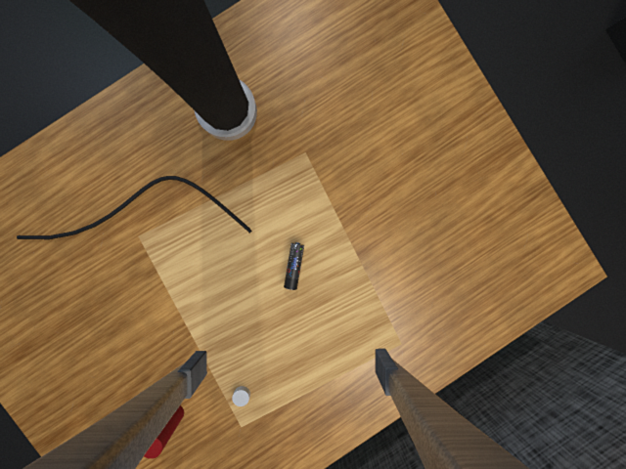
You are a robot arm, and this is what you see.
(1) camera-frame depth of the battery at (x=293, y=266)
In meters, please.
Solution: 0.445
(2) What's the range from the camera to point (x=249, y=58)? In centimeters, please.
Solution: 45.3
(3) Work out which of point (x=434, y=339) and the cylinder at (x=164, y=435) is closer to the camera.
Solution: cylinder at (x=164, y=435)
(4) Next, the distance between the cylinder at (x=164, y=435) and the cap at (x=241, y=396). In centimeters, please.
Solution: 10.9
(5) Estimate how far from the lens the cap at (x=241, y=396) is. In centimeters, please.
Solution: 45.9
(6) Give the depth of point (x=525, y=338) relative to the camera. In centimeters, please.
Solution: 75.2
